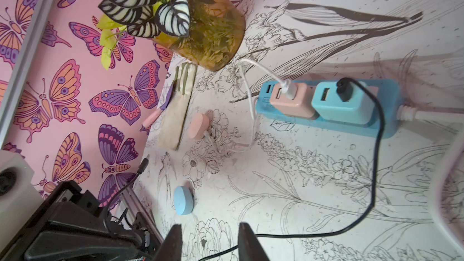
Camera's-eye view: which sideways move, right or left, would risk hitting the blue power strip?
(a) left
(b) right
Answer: (b) right
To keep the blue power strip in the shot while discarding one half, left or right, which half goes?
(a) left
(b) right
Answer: (a) left
